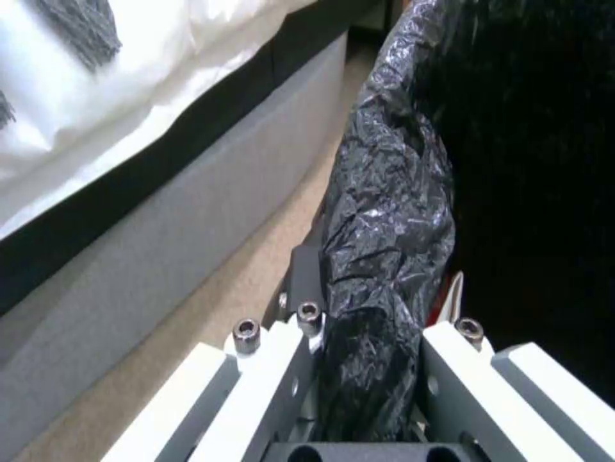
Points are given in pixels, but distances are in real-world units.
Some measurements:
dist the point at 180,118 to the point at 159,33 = 11.5 centimeters
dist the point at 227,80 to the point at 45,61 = 26.5 centimeters
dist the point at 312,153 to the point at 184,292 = 39.2 centimeters
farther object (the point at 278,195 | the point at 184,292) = the point at 278,195
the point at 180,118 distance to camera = 40.4 centimeters
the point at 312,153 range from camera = 76.9 centimeters
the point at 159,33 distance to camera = 29.6 centimeters
